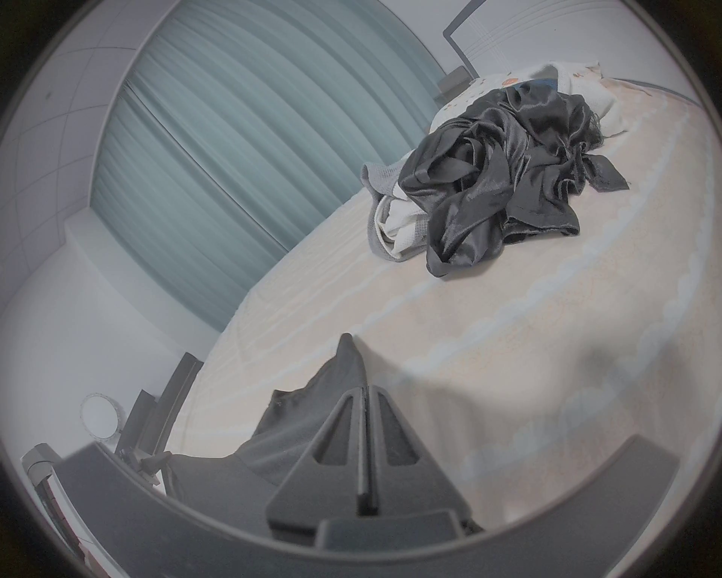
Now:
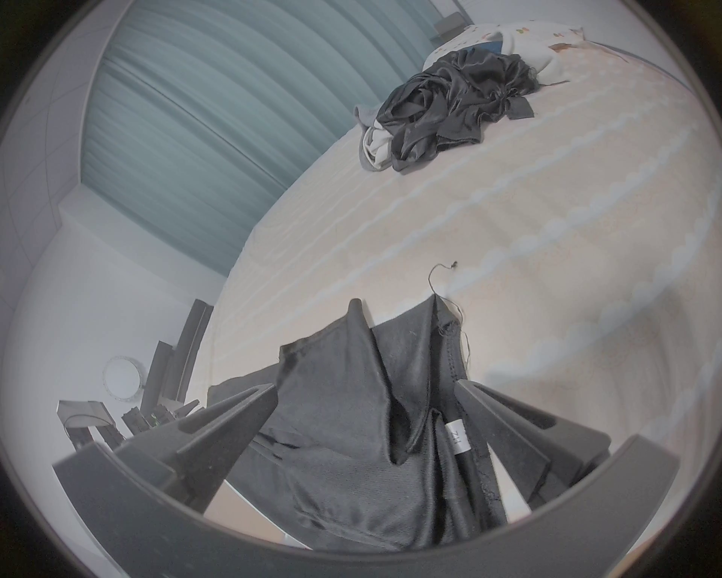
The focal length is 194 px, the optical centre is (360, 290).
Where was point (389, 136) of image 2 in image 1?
[419, 212]
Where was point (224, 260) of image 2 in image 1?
[220, 316]
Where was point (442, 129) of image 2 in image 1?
[515, 207]
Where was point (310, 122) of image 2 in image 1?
[315, 186]
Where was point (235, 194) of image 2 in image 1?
[237, 252]
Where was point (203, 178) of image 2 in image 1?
[206, 230]
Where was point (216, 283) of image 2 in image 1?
[209, 338]
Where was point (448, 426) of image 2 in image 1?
out of view
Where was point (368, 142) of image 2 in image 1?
[382, 218]
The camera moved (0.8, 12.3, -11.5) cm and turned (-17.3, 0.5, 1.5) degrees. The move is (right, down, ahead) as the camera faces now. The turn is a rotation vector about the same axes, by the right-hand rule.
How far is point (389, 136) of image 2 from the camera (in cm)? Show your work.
Match in image 1: (419, 212)
Lens distortion: too large to triangulate
Estimated depth ≈ 27.0 cm
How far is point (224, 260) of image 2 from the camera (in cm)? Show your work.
Match in image 1: (220, 316)
Lens distortion: too large to triangulate
Estimated depth ≈ 212.8 cm
